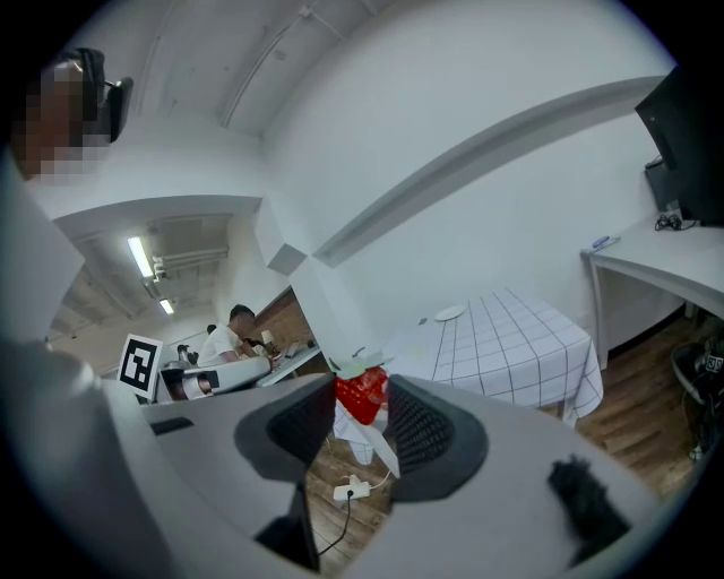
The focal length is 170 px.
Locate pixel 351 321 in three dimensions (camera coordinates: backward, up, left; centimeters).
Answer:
(-132.1, -26.3, 10.0)

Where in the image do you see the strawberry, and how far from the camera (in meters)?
(363, 403), 0.100 meters

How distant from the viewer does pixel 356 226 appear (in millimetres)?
1160

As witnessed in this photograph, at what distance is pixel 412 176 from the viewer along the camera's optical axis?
779 millimetres

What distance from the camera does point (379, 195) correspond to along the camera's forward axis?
87.2 cm

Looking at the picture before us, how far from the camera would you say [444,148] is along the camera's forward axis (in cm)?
63.1

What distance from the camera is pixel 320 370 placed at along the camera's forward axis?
1879 mm

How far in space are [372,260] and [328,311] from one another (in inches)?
19.99

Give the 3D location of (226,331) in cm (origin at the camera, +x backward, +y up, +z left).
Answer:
(-122.8, -38.0, 119.1)

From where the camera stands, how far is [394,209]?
999 millimetres

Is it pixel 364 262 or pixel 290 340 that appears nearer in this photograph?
pixel 364 262

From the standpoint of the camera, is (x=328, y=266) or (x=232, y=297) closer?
(x=328, y=266)

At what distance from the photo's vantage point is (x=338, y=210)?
1.047 metres

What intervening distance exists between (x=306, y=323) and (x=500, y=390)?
6.100 feet

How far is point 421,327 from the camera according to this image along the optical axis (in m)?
0.800

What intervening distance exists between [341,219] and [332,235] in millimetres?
130

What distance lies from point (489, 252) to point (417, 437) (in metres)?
0.975

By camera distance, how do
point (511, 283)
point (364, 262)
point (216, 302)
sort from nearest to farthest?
1. point (511, 283)
2. point (364, 262)
3. point (216, 302)

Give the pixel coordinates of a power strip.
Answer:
(354, 486)
